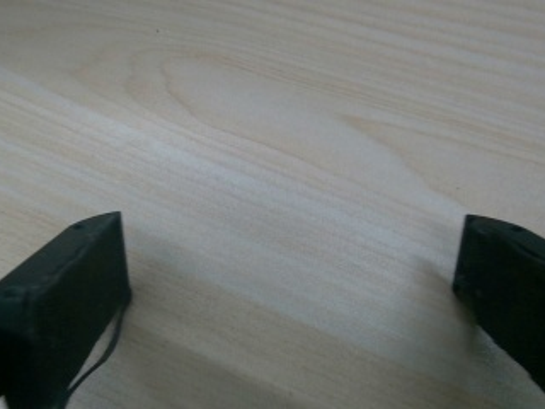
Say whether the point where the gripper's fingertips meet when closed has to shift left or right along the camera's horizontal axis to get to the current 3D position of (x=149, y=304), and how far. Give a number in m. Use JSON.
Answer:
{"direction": "left", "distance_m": 0.037}

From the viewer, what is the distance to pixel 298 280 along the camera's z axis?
0.330ft

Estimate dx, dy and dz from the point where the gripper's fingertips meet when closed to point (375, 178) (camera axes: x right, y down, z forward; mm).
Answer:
(28, -15, 4)

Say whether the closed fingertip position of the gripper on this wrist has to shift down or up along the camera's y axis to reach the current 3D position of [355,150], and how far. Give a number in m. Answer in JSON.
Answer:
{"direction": "up", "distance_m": 0.024}

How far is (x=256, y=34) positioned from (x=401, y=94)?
61 millimetres

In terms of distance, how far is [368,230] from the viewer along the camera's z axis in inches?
4.27

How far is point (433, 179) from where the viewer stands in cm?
11.7

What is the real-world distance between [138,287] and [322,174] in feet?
0.21

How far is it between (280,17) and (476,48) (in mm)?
78

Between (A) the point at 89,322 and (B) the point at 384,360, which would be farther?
(B) the point at 384,360

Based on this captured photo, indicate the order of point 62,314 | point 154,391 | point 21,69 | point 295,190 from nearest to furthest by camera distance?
point 62,314 → point 154,391 → point 295,190 → point 21,69

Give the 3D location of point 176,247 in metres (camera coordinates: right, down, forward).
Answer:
(-0.027, 0.012, 0.104)

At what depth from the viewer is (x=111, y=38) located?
0.14 metres

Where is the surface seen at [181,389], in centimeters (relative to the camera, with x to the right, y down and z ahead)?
(-2.2, 4.4, 8.7)

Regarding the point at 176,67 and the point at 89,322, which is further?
the point at 176,67

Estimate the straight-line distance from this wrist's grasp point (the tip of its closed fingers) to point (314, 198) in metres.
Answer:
0.01

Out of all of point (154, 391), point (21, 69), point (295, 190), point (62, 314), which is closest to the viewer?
point (62, 314)

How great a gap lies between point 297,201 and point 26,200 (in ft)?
0.27

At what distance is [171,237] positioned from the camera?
10.5 cm

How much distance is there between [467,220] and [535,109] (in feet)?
0.25

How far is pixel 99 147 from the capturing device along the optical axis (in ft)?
0.39

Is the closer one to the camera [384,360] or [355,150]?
[384,360]

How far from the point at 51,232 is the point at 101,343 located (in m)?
0.04

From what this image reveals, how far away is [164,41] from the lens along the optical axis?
143 mm

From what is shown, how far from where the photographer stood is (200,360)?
0.09 metres

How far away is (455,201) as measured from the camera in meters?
0.11

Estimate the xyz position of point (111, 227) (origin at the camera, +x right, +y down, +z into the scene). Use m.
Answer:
(-0.034, 0.005, 0.076)
